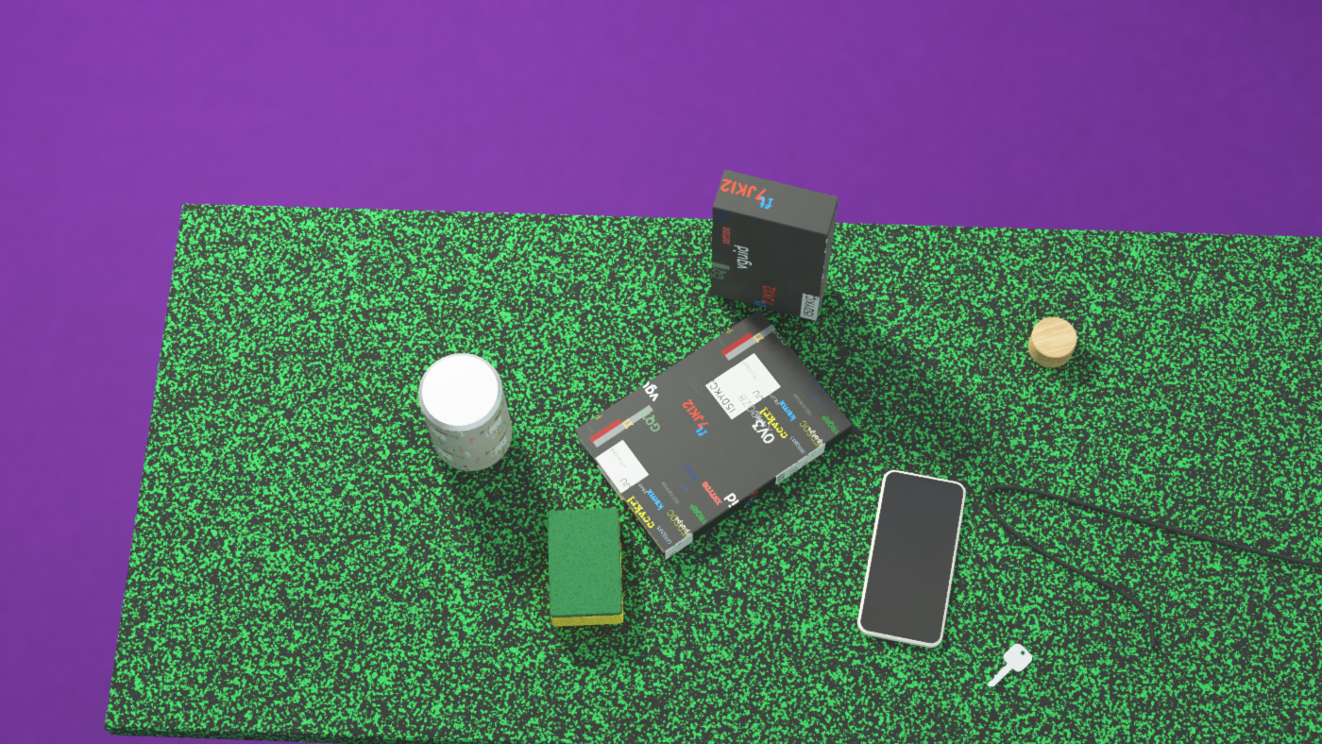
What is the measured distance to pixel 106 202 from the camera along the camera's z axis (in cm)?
275.7

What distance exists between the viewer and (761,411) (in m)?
1.84

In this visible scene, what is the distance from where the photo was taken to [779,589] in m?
1.80

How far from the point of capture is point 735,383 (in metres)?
1.85

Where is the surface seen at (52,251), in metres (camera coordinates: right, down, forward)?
(-0.829, -0.164, 2.729)

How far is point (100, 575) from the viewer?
2.55 m

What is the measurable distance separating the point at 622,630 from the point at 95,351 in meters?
1.17

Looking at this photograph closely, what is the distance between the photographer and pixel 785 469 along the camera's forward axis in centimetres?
181.7

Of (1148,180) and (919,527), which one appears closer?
(919,527)

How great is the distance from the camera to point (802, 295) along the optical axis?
1.86 metres

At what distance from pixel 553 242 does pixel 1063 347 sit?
494 mm

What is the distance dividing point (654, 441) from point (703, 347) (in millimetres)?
103

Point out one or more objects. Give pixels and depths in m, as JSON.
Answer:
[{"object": "can", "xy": [466, 412], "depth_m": 1.749}, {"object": "box", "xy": [771, 244], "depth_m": 1.776}]

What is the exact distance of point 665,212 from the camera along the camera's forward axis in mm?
2738

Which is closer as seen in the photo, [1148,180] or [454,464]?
[454,464]

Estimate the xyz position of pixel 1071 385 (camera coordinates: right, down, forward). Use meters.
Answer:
(0.383, 0.013, 1.868)

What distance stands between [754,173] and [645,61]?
0.770 ft

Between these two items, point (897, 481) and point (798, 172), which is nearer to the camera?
point (897, 481)
